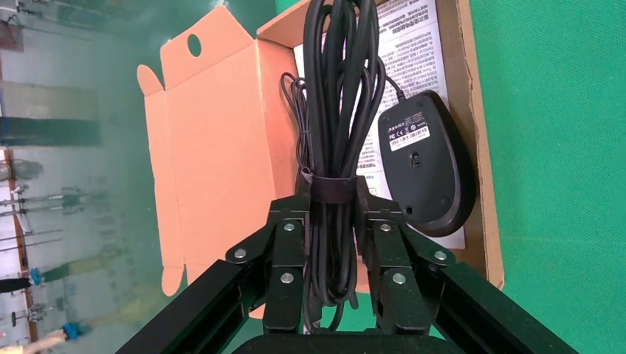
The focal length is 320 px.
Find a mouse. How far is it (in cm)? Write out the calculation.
Position in the image: (427, 163)
Opposite edges: (400, 102), (453, 231)
Span in pixels = sqrt((453 - 400)^2 + (231 - 102)^2) = 139 px
True span ≈ 10.1 cm
Distance = focal length * true span / span in pixels = 320 * 10.1 / 139 = 23.3 cm
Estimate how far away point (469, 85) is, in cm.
21.1
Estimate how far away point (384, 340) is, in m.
0.07
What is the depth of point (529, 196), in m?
0.21
